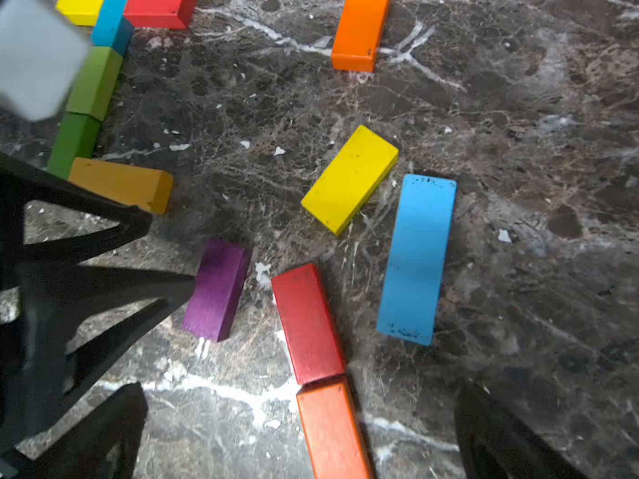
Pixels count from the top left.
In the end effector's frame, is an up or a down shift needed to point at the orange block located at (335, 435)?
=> Down
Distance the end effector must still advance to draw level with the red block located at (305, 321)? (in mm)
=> About 77 millimetres
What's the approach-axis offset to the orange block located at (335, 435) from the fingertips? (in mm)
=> About 39 millimetres
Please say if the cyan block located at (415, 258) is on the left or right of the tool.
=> Right
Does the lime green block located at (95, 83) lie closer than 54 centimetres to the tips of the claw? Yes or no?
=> Yes
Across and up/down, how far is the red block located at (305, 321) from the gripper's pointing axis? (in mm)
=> 5 millimetres to the right / 43 millimetres down
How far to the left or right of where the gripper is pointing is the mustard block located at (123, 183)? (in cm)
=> 13.4 centimetres to the left
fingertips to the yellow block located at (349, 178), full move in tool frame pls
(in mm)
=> 33 millimetres to the right / 25 millimetres up / 120 millimetres forward
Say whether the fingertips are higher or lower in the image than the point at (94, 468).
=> Higher
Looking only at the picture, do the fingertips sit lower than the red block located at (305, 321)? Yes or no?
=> Yes
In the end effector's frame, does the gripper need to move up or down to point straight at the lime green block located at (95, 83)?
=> Up
